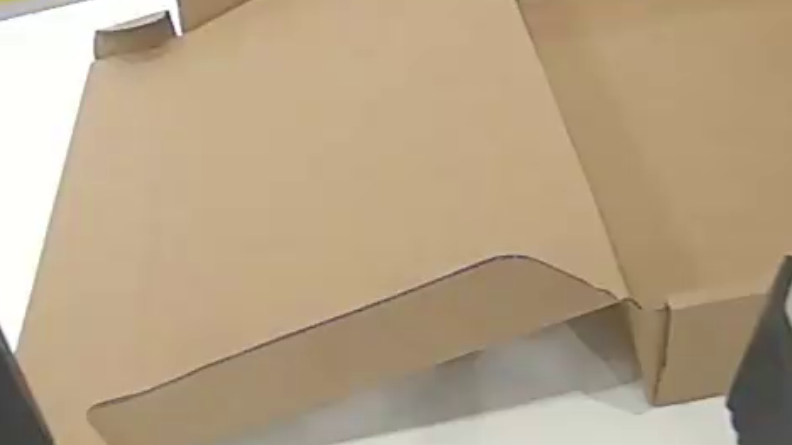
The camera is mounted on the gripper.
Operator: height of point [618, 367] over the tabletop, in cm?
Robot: Its height is 0.0 cm.
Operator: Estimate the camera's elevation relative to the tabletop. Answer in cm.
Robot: The camera is at 29.3 cm.
